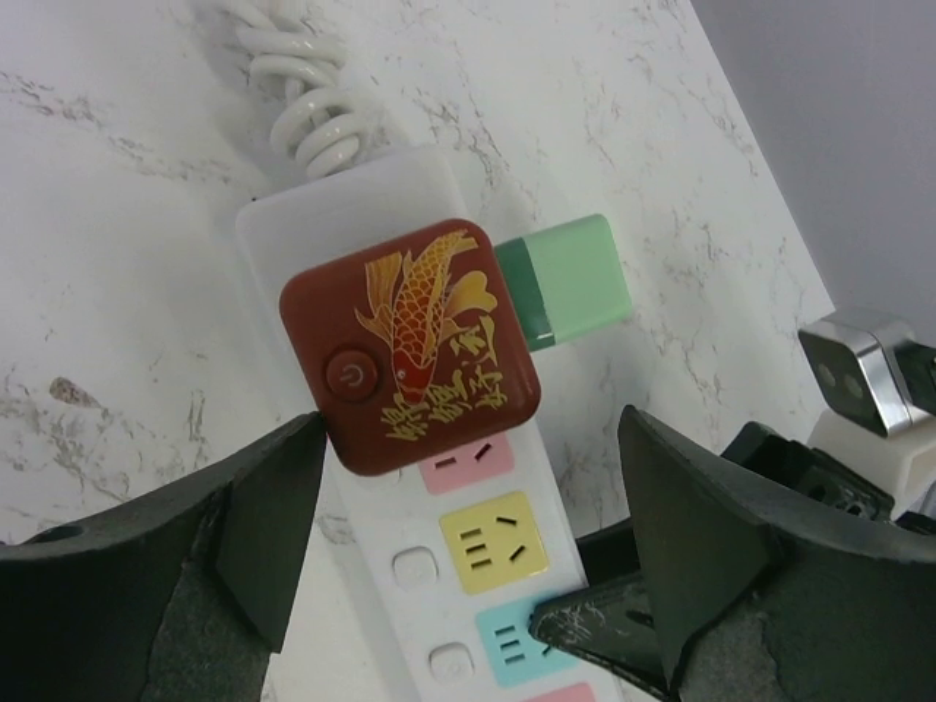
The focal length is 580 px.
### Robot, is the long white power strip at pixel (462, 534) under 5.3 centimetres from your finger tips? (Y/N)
N

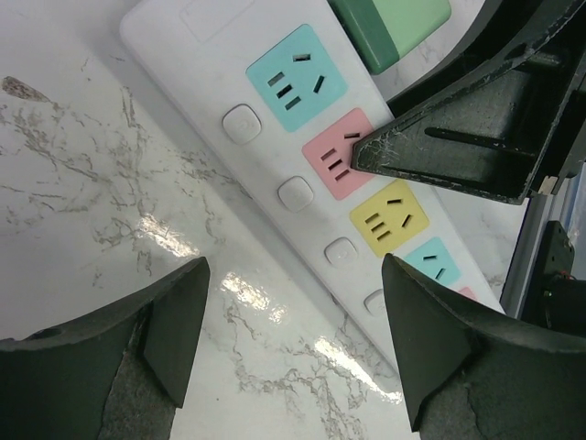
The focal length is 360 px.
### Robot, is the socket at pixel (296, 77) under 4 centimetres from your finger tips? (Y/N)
N

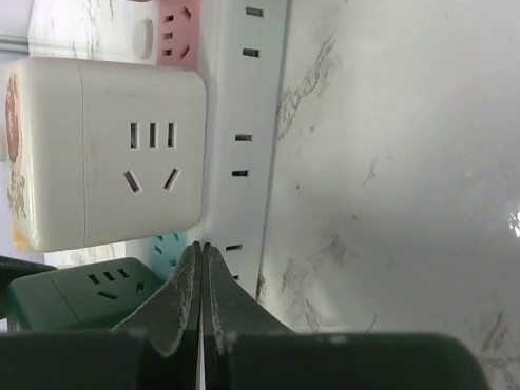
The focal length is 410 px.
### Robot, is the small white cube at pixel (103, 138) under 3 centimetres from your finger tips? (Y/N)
N

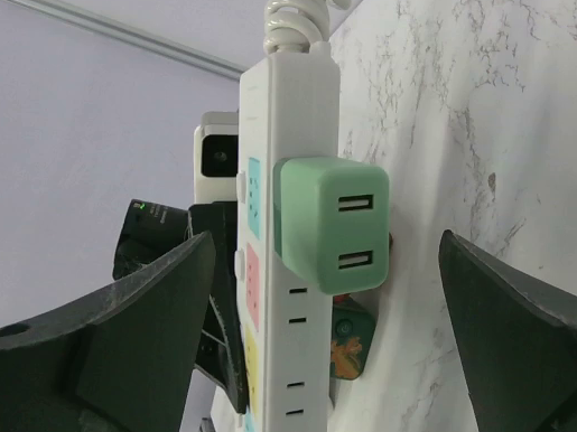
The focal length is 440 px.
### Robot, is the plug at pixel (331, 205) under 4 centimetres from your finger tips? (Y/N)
Y

